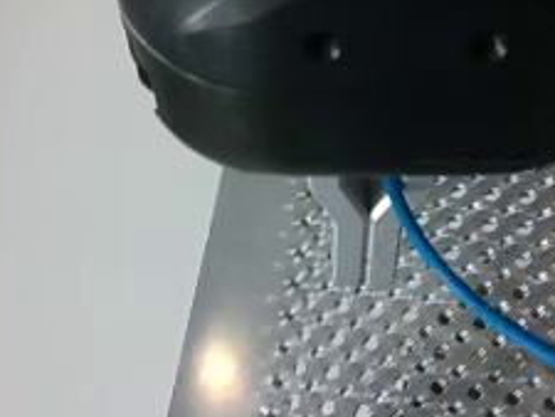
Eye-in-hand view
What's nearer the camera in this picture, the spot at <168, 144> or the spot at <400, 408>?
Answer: spot at <400, 408>
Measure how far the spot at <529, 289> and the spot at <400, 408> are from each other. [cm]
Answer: 9.9
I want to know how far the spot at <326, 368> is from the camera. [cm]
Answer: 42.5
